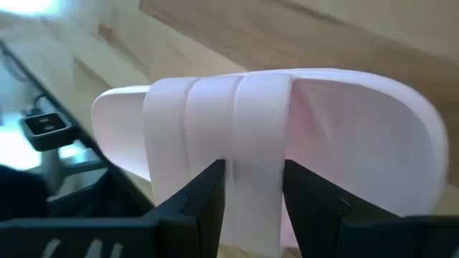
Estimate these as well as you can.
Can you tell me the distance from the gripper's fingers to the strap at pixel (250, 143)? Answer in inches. 0.6 inches
